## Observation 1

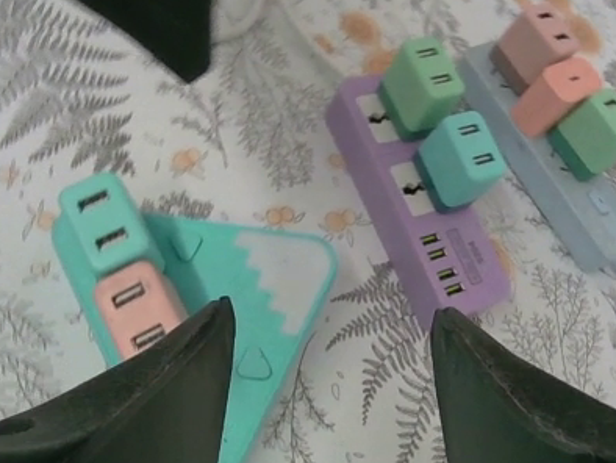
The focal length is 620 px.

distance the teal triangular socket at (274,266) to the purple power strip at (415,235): 9 cm
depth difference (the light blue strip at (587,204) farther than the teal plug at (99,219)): 14 cm
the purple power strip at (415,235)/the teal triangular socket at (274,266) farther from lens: The purple power strip
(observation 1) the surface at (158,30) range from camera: 20 cm
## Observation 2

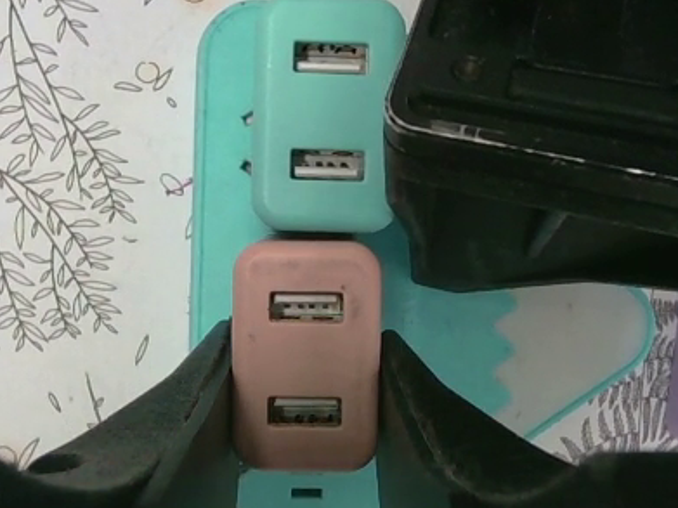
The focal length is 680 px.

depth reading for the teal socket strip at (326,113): 11 cm
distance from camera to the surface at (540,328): 17 cm
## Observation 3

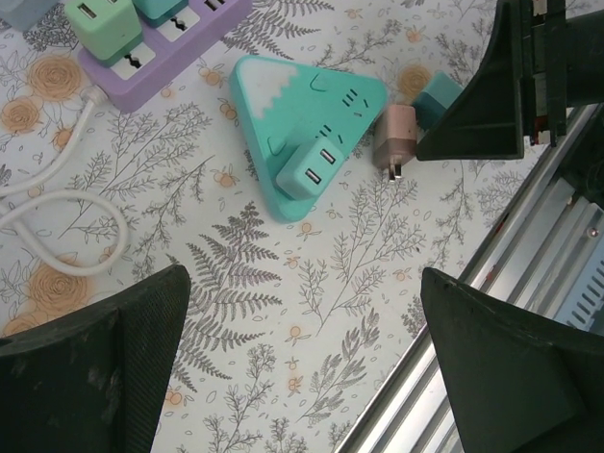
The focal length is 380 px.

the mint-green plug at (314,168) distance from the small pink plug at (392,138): 10 cm
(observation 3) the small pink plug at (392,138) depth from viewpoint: 32 cm
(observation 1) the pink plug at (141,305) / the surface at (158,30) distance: 10 cm
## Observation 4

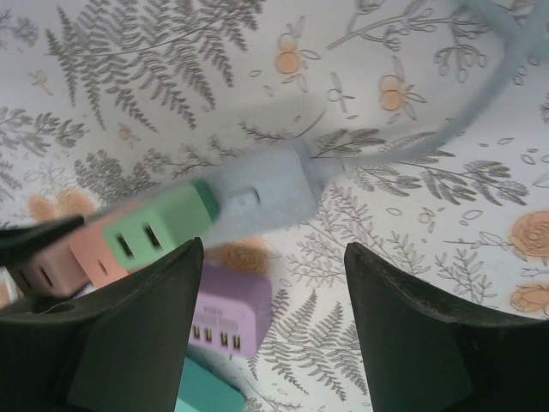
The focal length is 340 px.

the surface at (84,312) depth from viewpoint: 7 cm
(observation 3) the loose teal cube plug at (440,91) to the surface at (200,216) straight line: 25 cm
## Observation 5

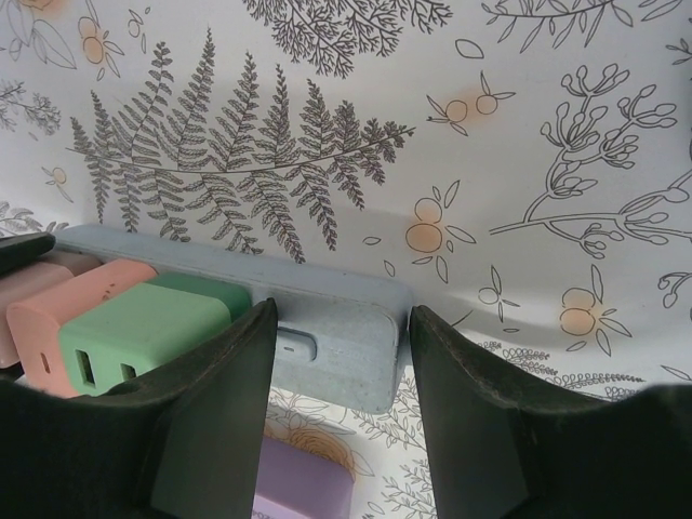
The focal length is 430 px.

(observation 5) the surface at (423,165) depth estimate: 14 cm
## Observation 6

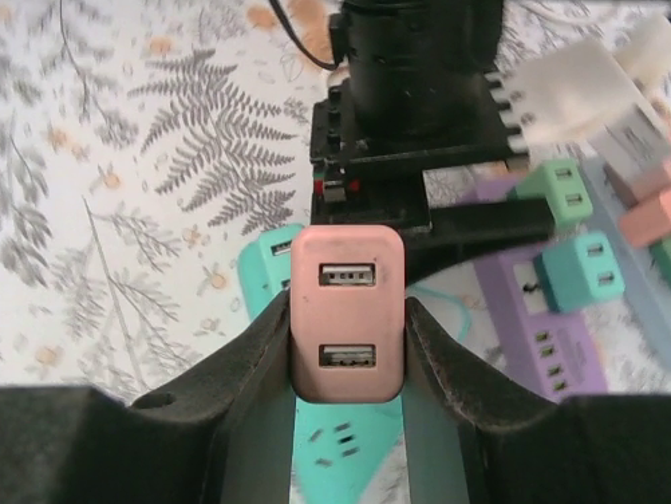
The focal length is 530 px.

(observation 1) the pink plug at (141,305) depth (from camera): 24 cm
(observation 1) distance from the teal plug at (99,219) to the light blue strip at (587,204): 30 cm
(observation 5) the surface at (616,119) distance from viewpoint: 12 cm
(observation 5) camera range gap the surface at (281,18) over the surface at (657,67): 3 cm
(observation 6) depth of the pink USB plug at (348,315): 12 cm
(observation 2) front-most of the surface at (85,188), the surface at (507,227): The surface at (507,227)
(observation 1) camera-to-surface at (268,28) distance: 42 cm
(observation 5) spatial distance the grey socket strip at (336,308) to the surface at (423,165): 6 cm
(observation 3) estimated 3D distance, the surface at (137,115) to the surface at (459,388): 31 cm
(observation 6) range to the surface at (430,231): 21 cm
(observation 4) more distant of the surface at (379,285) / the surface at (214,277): The surface at (214,277)
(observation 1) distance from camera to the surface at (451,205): 34 cm
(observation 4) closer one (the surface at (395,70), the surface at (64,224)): The surface at (395,70)
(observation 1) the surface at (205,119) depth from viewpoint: 37 cm
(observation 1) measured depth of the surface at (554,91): 37 cm
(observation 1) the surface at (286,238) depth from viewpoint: 30 cm
